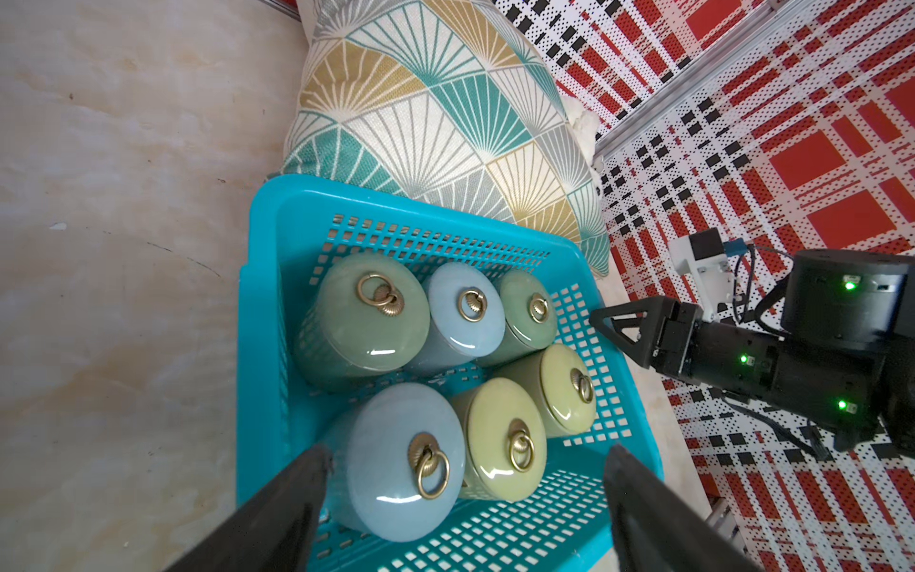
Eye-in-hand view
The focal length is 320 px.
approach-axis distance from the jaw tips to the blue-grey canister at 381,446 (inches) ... 2.3
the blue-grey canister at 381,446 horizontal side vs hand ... left
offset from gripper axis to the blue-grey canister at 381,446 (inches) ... 1.7 left and 2.7 down
